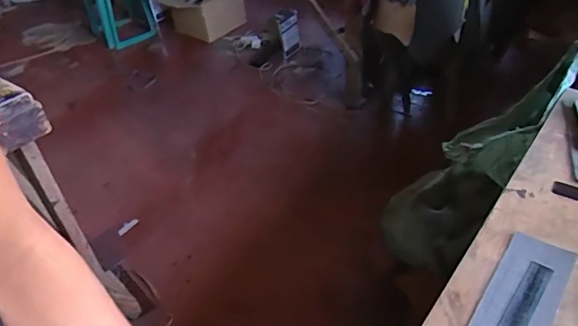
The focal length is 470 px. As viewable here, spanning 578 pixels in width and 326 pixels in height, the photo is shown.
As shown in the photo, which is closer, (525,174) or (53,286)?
(53,286)

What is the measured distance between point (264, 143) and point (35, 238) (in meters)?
1.914

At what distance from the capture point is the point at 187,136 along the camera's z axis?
2.340m

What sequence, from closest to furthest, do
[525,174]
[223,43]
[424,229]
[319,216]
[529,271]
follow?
[529,271], [525,174], [424,229], [319,216], [223,43]

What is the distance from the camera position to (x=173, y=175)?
6.728 ft

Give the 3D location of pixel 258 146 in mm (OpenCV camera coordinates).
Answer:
(-143, -74, 2239)

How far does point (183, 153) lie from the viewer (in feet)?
7.135

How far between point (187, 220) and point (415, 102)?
116.1cm

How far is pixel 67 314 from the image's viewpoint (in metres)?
0.350

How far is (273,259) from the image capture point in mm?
1615

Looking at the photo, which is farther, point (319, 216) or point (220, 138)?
point (220, 138)

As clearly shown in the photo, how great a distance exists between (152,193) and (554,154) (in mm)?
1560

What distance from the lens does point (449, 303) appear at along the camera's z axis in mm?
587

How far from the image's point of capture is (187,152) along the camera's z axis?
2176 millimetres

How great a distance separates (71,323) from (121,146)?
1.906 m

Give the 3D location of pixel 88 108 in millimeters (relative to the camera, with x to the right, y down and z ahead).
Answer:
(-946, -253, 2302)

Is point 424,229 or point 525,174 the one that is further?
point 424,229

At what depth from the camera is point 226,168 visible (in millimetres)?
2101

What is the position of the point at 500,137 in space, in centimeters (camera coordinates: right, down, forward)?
(41.7, -5.1, 89.4)

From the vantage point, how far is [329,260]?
5.036 feet

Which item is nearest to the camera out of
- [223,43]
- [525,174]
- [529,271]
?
[529,271]

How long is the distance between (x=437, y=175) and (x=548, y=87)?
38.2 centimetres
